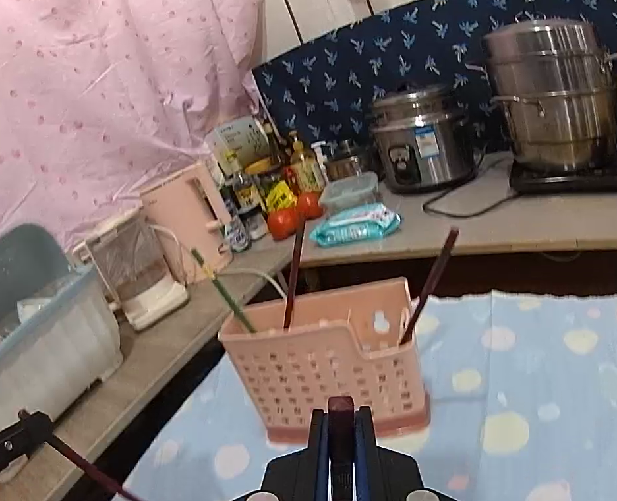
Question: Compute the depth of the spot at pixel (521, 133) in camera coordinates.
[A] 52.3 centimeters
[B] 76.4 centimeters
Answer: [B] 76.4 centimeters

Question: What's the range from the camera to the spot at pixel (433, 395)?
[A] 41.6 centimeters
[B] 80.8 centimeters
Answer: [A] 41.6 centimeters

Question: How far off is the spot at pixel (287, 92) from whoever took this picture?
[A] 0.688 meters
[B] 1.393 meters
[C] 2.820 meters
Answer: [B] 1.393 meters

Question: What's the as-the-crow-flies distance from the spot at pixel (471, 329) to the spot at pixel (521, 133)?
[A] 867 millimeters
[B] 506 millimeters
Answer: [B] 506 millimeters

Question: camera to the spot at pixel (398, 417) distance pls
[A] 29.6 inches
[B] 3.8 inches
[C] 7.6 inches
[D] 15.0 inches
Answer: [D] 15.0 inches

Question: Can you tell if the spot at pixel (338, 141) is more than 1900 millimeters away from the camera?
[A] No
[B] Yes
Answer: [A] No

